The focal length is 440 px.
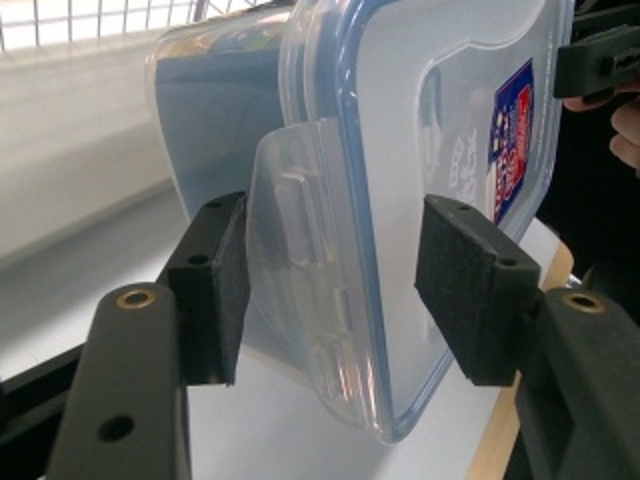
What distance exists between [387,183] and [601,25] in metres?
0.196

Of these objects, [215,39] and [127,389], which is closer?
[127,389]

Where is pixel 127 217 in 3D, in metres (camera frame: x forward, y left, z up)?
(0.276, 0.125, 0.015)

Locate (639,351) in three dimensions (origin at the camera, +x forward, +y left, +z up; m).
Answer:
(0.062, -0.045, -0.016)

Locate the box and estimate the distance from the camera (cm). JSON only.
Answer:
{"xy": [403, 151], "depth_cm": 12.8}

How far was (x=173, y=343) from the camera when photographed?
6.4cm

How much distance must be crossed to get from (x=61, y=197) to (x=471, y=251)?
0.244 meters

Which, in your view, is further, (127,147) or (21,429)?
(127,147)

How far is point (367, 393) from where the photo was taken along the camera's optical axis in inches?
5.20

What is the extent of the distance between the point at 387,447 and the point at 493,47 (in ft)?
0.716

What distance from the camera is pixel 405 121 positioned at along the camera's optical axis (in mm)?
125

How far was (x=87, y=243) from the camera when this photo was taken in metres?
0.254

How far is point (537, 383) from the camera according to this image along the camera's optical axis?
0.244 feet

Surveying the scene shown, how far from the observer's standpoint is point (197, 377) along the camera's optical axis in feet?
0.272

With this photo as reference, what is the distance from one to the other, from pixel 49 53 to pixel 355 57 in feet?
1.056

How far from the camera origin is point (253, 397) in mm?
241

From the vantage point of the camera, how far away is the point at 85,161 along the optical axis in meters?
0.271

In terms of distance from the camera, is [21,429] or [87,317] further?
[87,317]
